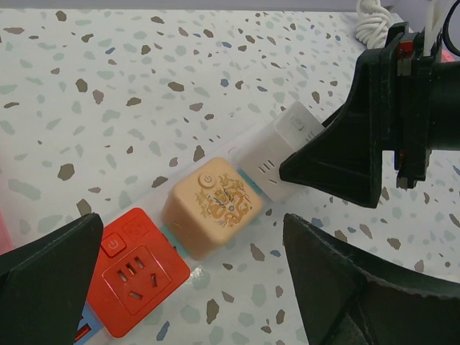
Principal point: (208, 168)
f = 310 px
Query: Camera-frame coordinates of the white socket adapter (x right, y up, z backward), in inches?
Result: (2.8, 1.3, -10.3)
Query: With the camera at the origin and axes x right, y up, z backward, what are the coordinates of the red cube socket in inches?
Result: (-1.6, -2.5, -7.6)
